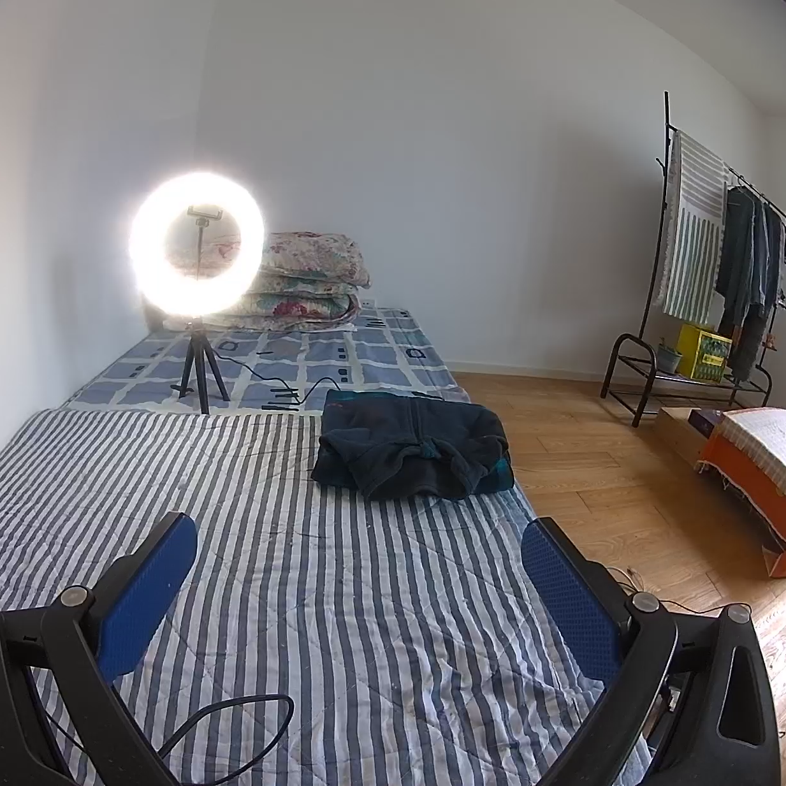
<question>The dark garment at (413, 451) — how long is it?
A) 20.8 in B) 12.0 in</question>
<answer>B</answer>
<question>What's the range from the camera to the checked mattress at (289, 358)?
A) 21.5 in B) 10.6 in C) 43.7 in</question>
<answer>C</answer>
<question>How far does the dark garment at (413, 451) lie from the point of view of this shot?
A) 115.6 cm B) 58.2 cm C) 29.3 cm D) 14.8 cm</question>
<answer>B</answer>
